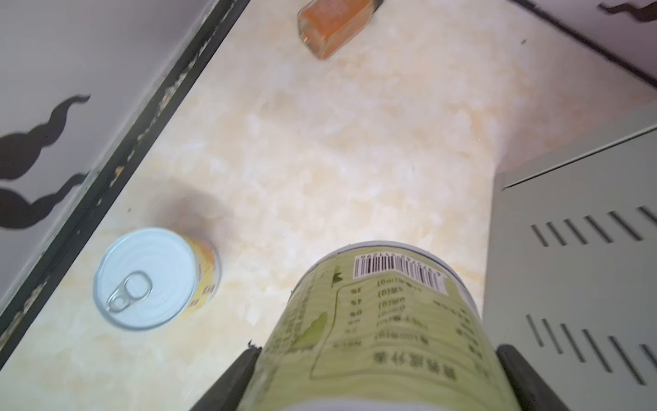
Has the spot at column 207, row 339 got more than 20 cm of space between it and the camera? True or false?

true

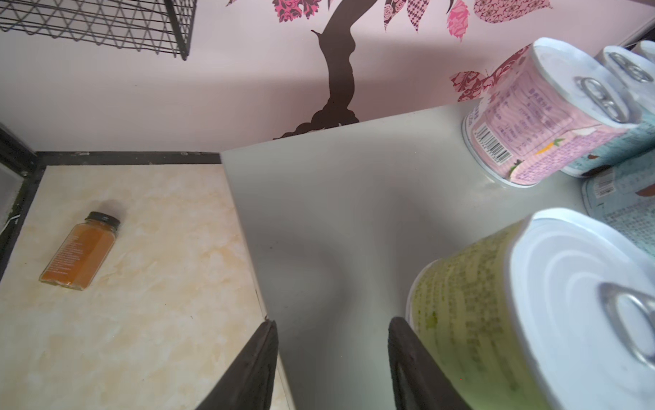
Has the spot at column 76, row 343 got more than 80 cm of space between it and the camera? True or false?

false

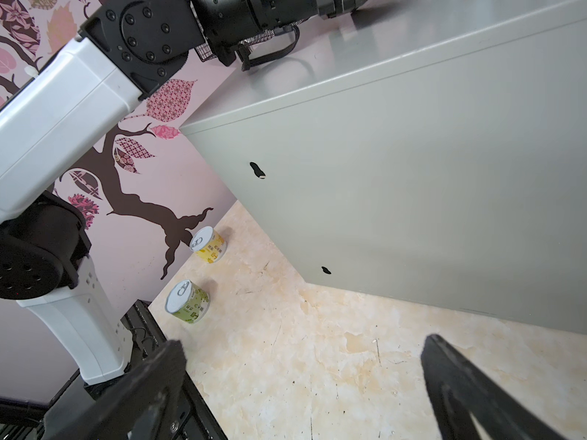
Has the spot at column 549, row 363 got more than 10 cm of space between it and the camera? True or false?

true

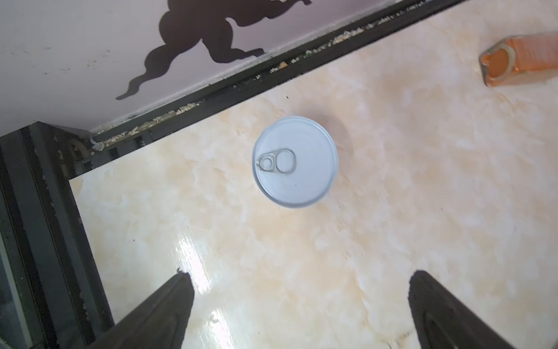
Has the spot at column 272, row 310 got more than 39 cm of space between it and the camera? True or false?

false

